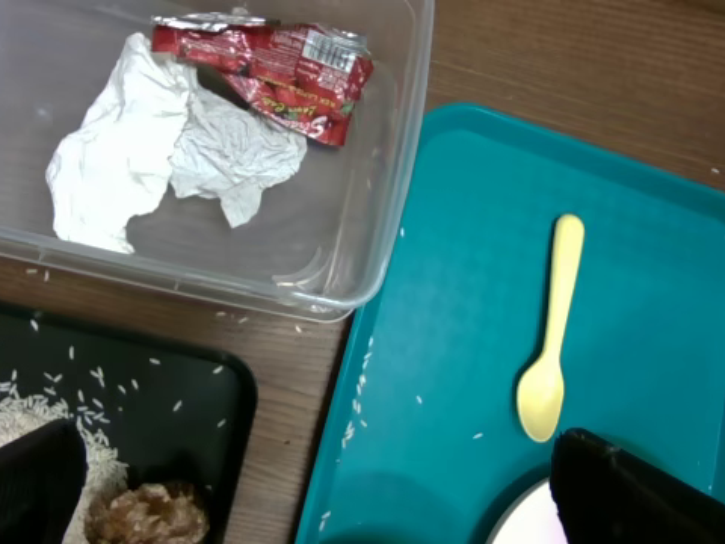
[request] quick q: point [364, 197] under 19 cm from the cam? Yes or no?
[reply] No.
[request] Where along the depth axis is point [330, 469], counting from the camera?
[reply] Close to 31.0 cm.
[request] How far off is point [201, 212] from whoever took this picture?
[reply] Maybe 31.1 cm.
[request] Quick one: depth of point [9, 160]?
[reply] Its depth is about 29.0 cm.
[request] Estimate the distance that separates point [695, 98] and point [201, 212].
[reply] About 40.8 cm, straight-line.
[request] I'm wondering how far point [9, 160] is from point [435, 189].
[reply] I'd say 28.3 cm.
[request] I'm trying to figure out if point [435, 189] or point [695, 98] is closer to the camera. Which?
[reply] Point [435, 189], it seems.
[request] Find the depth of point [319, 148].
[reply] It's about 33.5 cm away.
